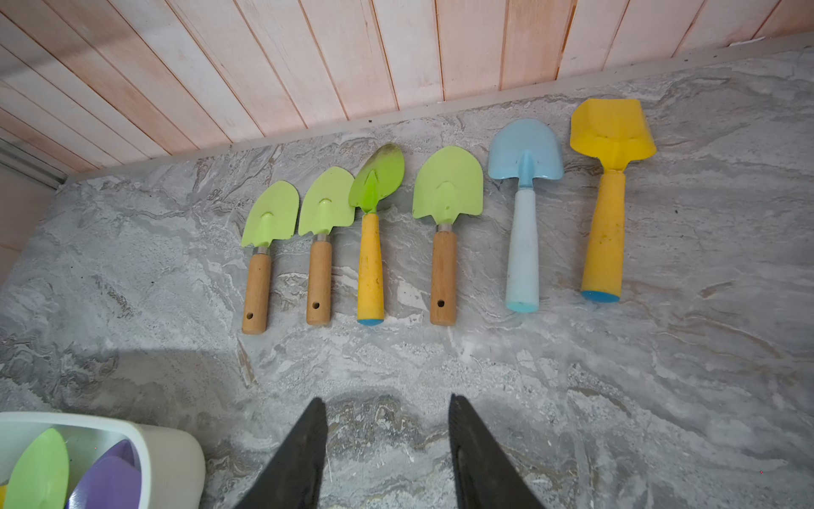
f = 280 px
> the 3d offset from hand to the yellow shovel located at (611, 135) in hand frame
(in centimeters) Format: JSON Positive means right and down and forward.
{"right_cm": 19.6, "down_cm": -6.1, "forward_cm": 20.9}
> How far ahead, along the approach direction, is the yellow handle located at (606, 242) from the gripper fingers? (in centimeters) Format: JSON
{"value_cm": 14.2}
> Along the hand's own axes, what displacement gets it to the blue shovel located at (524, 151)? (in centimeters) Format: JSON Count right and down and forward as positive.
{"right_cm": 13.0, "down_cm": -4.5, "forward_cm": 23.3}
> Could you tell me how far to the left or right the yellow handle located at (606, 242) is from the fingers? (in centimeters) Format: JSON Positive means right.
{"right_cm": 16.9}
